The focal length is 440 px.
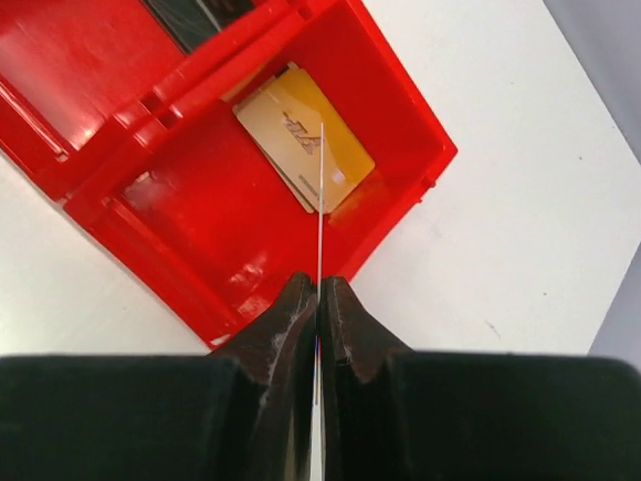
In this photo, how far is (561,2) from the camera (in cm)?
42.6

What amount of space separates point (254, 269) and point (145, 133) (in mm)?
122

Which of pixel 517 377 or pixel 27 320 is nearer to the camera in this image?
pixel 517 377

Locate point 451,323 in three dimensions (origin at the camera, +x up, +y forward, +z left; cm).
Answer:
(-6.8, 35.7, -10.8)

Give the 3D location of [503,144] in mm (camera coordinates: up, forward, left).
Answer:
(86, 384, -164)

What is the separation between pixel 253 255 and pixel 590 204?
0.36m

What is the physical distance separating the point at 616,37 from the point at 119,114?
47.8 cm

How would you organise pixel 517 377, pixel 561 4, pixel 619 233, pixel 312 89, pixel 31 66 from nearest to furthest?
pixel 517 377 < pixel 31 66 < pixel 312 89 < pixel 561 4 < pixel 619 233

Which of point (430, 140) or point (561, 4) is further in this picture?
point (561, 4)

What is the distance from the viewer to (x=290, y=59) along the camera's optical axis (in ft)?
0.91

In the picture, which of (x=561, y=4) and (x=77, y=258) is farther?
(x=561, y=4)

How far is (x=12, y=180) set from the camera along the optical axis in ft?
0.73

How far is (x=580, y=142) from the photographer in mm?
434

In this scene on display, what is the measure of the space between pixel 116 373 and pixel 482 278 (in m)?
0.38

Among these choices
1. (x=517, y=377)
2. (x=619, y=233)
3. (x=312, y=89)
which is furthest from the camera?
(x=619, y=233)

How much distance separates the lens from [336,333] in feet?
0.30

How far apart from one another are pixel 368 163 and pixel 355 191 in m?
0.03

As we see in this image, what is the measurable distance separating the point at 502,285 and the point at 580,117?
0.665ft

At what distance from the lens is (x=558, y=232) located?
1.373 feet

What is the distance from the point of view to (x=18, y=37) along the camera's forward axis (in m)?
0.22

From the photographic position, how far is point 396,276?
0.33m

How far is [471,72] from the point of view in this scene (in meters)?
0.37

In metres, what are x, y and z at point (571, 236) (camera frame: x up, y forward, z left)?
(0.004, 0.428, -0.252)
